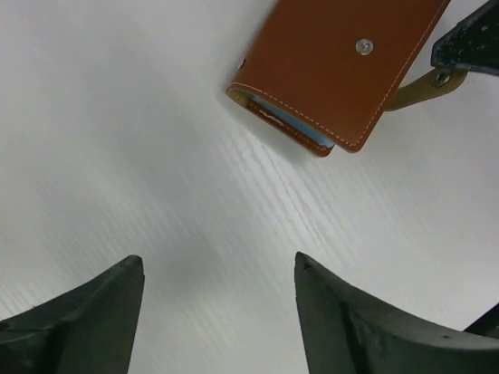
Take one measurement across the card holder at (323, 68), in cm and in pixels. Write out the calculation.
Actual size: about 11.6 cm
Opposite edges: (234, 78), (463, 78)
Size in the image = 463 - 234 = 229 px
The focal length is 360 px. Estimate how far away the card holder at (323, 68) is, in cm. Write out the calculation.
Distance from the camera = focal length * actual size / size in the image = 360 * 11.6 / 229 = 18.2 cm
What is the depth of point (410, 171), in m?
0.225
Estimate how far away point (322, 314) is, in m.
0.105
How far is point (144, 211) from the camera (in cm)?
19.8
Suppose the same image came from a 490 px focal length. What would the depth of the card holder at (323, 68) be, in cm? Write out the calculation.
Distance from the camera = focal length * actual size / size in the image = 490 * 11.6 / 229 = 24.8 cm
